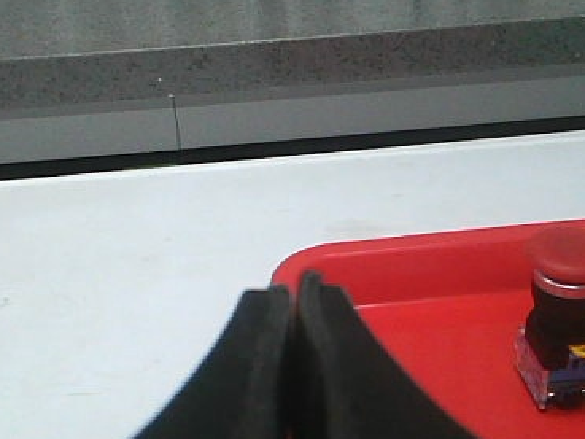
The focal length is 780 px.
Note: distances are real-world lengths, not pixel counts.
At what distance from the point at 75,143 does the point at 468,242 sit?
0.323 m

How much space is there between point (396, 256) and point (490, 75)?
0.234 meters

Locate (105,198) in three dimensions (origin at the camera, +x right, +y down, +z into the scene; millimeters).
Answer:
(-138, -16, 578)

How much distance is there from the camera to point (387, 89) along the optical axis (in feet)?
1.997

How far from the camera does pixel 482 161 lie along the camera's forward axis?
0.603 metres

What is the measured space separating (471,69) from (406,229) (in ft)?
0.528

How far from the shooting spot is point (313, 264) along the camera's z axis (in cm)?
44.0

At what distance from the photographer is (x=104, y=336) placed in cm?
43.8

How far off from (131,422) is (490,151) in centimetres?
36.3

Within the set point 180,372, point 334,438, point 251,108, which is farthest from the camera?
point 251,108

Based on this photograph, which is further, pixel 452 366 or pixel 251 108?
pixel 251 108

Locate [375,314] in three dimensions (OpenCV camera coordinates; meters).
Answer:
(0.046, 0.052, 0.440)

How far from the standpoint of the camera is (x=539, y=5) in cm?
62.8

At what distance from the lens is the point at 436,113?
62.4 cm

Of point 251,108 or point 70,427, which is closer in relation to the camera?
point 70,427

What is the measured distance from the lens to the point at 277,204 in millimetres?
560

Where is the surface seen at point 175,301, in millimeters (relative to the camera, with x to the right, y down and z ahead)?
(-68, 48, 463)

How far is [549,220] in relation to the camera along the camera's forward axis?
20.79 inches

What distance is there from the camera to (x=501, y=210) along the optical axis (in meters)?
0.541

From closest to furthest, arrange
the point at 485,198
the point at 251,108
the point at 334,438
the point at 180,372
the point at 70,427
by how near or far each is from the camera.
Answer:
the point at 334,438
the point at 70,427
the point at 180,372
the point at 485,198
the point at 251,108

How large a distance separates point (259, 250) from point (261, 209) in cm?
5.4

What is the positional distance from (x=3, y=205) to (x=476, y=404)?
367mm
